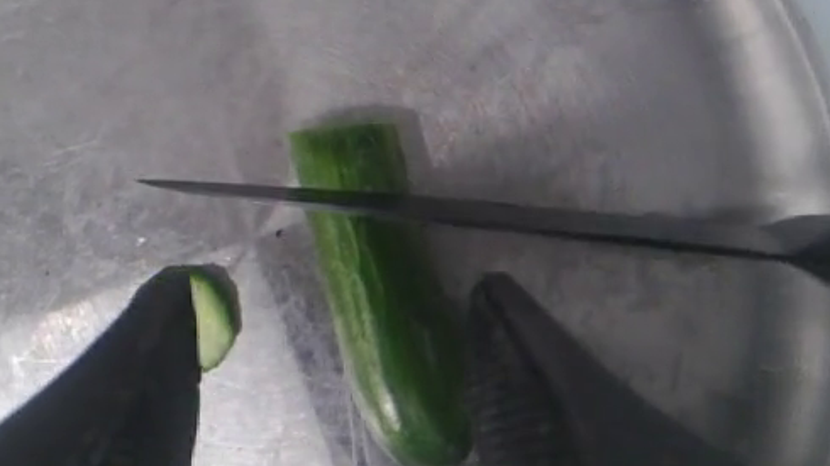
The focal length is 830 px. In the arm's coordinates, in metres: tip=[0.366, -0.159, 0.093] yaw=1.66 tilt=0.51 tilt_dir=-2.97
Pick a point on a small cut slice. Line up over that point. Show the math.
Small cut slice: pixel (215, 317)
Spot straight below the gripper: (343, 300)
Gap right in the image ≈ -0.029 m
Gap up in the image ≈ -0.004 m
Image right, in the arm's axes = (cos(yaw), sin(yaw)) = (cos(1.66), sin(1.66)) = (-0.089, 0.996)
Image up, in the arm's axes = (-sin(yaw), cos(yaw)) = (-0.996, -0.089)
Move = gap right × image right + gap up × image up = -0.029 × (-0.089, 0.996) + (-0.004) × (-0.996, -0.089) = (0.007, -0.029) m
New position = tip + move = (0.366, -0.159) + (0.007, -0.029) = (0.373, -0.188) m
Length of the move = √(0.007² + (-0.029)²) = 0.030 m
Already lined up (within 0.02 m)? 0.030 ≥ 0.02, so no
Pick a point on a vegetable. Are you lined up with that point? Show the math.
Vegetable: pixel (380, 304)
Spot straight below the gripper: (343, 300)
Gap right in the image ≈ 0.008 m
Gap up in the image ≈ -0.001 m
Image right, in the arm's axes = (cos(yaw), sin(yaw)) = (cos(1.66), sin(1.66)) = (-0.089, 0.996)
Image up, in the arm's axes = (-sin(yaw), cos(yaw)) = (-0.996, -0.089)
Move = gap right × image right + gap up × image up = 0.008 × (-0.089, 0.996) + (-0.001) × (-0.996, -0.089) = (0.000, 0.008) m
New position = tip + move = (0.366, -0.159) + (0.000, 0.008) = (0.366, -0.151) m
Length of the move = √(0.000² + 0.008²) = 0.008 m
Lined up (within 0.02 m)? 0.008 < 0.02, so yes
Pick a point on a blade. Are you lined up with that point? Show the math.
Blade: pixel (495, 219)
Spot straight below the gripper: (343, 300)
Gap right in the image ≈ 0.035 m
Gap up in the image ≈ 0.017 m
Image right, in the arm's axes = (cos(yaw), sin(yaw)) = (cos(1.66), sin(1.66)) = (-0.089, 0.996)
Image up, in the arm's axes = (-sin(yaw), cos(yaw)) = (-0.996, -0.089)
Move = gap right × image right + gap up × image up = 0.035 × (-0.089, 0.996) + 0.017 × (-0.996, -0.089) = (-0.020, 0.033) m
New position = tip + move = (0.366, -0.159) + (-0.020, 0.033) = (0.346, -0.126) m
Length of the move = √((-0.020)² + 0.033²) = 0.039 m
Lined up (within 0.02 m)? 0.039 ≥ 0.02, so no
